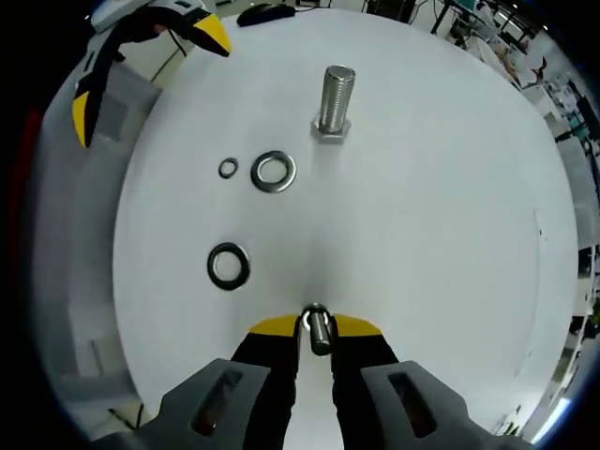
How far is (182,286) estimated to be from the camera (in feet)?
0.449

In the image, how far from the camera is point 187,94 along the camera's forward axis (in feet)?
0.566

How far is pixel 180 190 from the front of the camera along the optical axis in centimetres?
15.0

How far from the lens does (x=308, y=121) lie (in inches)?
6.31

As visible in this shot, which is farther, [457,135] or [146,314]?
[457,135]

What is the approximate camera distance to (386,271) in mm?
139

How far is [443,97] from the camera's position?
173 mm

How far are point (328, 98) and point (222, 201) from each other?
4.35 inches

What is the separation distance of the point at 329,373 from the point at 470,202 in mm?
204

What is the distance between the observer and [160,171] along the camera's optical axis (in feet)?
0.506

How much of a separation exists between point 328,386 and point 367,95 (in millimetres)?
276

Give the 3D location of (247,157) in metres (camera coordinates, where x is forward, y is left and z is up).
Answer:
(0.154, 0.050, 0.059)

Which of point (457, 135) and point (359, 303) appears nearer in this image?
point (359, 303)

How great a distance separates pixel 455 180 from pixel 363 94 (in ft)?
0.421

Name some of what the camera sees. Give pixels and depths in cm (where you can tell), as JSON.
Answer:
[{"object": "small washer", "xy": [228, 168], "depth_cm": 15.3}, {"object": "small bolt", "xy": [321, 333]}, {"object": "large steel bolt", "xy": [334, 101], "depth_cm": 11.4}, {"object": "large washers", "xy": [229, 265], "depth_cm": 13.9}]

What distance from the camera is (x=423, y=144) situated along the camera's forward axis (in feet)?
0.518

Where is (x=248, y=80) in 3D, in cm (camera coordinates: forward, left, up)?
(17.2, 6.6, 16.7)
